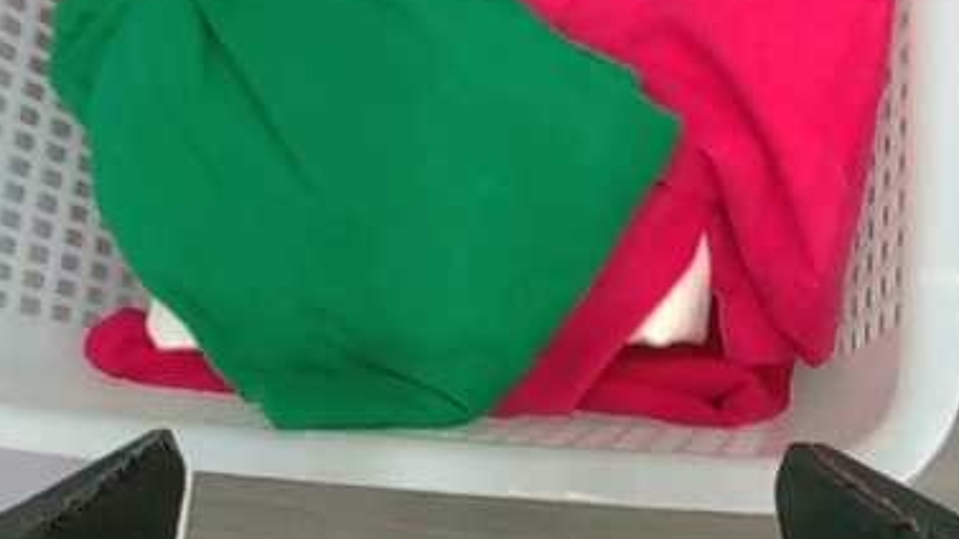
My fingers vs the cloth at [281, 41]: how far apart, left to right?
left: 0.066 m
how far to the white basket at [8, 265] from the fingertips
0.300 m
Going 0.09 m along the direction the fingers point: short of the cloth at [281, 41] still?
yes
